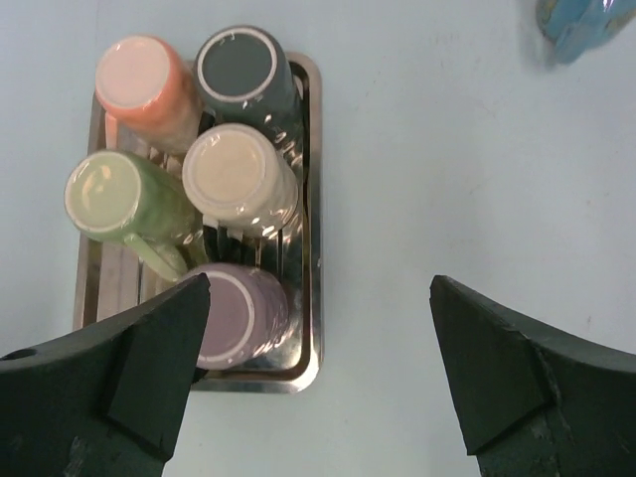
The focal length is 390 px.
Which should be considered closer to the gripper's fingertips, the mug at column 122, row 199 or the tray at column 113, row 282?
the mug
For the handle at column 162, row 257 to end up horizontally centred in the image, which way sideways does it need to move?
right
Would going 0.2 meters forward take the gripper's fingertips beyond the handle at column 162, row 257? Reply YES or NO.
YES
